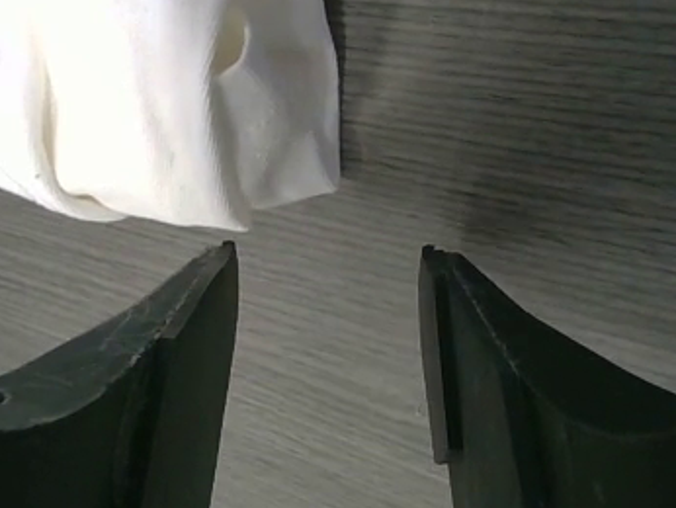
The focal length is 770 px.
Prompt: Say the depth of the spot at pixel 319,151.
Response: approximately 5.9 in

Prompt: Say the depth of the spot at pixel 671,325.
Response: approximately 5.6 in

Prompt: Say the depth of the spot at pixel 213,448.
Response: approximately 5.2 in

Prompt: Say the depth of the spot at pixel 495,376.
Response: approximately 3.5 in

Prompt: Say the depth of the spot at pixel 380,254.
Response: approximately 6.6 in

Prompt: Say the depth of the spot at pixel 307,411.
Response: approximately 8.1 in

